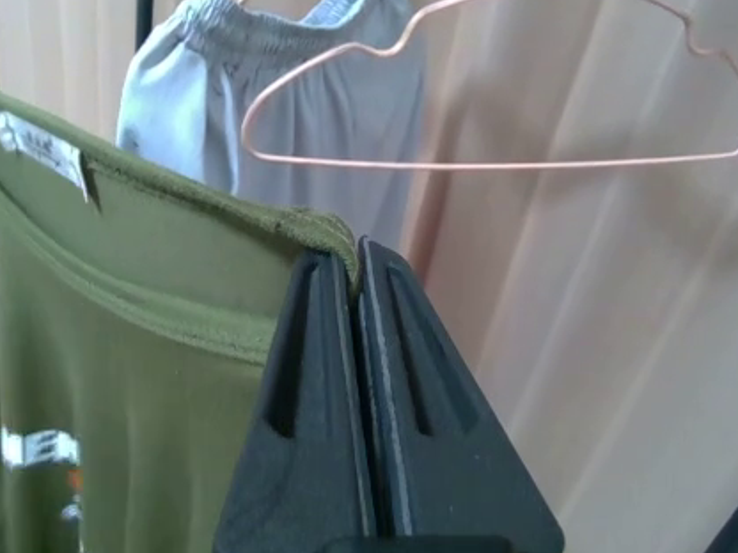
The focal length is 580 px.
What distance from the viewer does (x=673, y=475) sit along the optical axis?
2.141 feet

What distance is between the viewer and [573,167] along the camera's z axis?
1.915 ft

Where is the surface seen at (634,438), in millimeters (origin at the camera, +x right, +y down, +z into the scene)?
(288, 178, 659)

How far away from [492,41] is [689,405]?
415mm

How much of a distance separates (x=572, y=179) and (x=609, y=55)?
115mm

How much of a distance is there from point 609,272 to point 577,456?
235 millimetres

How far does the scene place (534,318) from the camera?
2.174 feet

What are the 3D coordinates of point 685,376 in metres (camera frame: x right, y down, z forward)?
(0.314, 0.100, 0.608)

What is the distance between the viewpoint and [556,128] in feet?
1.89

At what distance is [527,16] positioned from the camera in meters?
0.55

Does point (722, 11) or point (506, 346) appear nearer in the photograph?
point (722, 11)

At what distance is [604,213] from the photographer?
58.7cm

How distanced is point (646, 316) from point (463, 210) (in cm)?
21.2

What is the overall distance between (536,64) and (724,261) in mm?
248

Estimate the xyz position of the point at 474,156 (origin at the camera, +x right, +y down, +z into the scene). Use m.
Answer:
(0.110, -0.127, 0.625)

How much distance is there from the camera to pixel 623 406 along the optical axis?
0.65 m

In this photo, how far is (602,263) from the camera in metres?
0.60

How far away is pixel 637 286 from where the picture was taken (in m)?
0.60

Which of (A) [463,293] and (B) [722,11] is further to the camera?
(A) [463,293]
